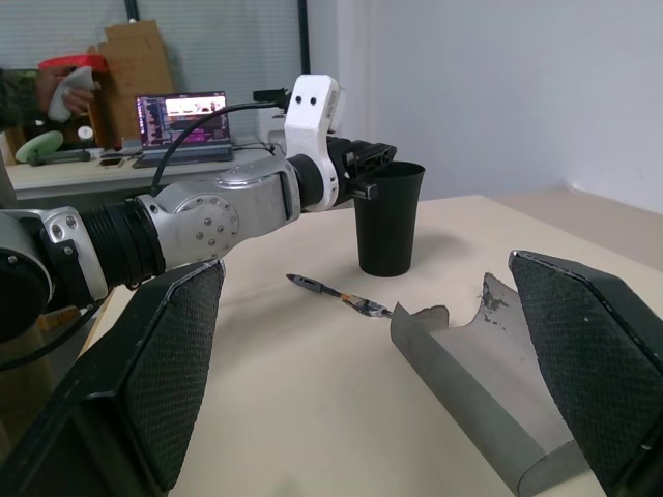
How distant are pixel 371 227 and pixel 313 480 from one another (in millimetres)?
287

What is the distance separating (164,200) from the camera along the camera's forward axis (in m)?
0.299

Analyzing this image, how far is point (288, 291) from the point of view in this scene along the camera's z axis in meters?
0.464

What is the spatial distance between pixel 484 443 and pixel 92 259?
0.272 meters

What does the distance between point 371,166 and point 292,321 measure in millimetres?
176

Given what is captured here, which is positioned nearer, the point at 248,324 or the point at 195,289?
the point at 195,289

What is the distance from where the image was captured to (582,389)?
0.240 ft

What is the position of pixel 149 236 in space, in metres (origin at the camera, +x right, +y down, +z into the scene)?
(-0.120, -0.008, 0.280)

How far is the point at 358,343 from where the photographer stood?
372 millimetres

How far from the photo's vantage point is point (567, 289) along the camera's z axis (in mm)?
79

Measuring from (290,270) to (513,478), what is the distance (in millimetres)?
337

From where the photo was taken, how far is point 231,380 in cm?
32.7

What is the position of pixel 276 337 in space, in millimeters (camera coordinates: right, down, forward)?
(-45, 83, 384)

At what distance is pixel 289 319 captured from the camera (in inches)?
16.17

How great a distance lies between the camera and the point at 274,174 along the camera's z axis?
1.119ft

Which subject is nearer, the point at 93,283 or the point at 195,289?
the point at 195,289

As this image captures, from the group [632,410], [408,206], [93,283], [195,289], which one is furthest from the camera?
[408,206]

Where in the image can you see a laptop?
(182,120)
